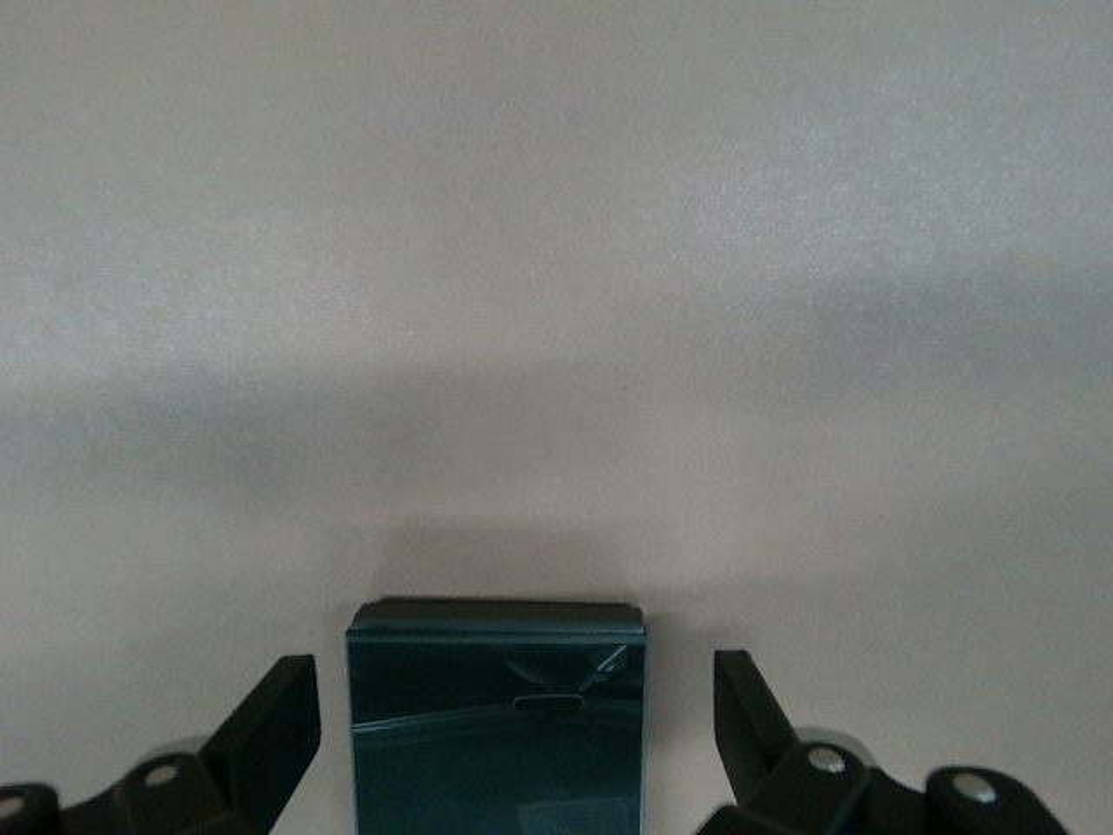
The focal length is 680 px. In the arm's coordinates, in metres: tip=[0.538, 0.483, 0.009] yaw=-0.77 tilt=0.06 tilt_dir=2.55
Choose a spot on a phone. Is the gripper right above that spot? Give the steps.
Phone: at (498, 714)
Going straight down, the gripper lands at: (516, 665)
Error right in the image ≈ -0.004 m
Error up in the image ≈ -0.008 m
Image right, in the arm's axes = (cos(yaw), sin(yaw)) = (cos(-0.77), sin(-0.77)) = (0.718, -0.696)
Image up, in the arm's axes = (-sin(yaw), cos(yaw)) = (0.696, 0.718)
Move = error right · image right + error up · image up = -0.004 · (0.718, -0.696) + (-0.008) · (0.696, 0.718) = (-0.008, -0.003) m
Target = tip + move = (0.538, 0.483) + (-0.008, -0.003) = (0.530, 0.480) m
Distance to move = √((-0.008)² + (-0.003)²) = 0.009 m
Lined up (within 0.02 m)? 0.009 < 0.02, so yes
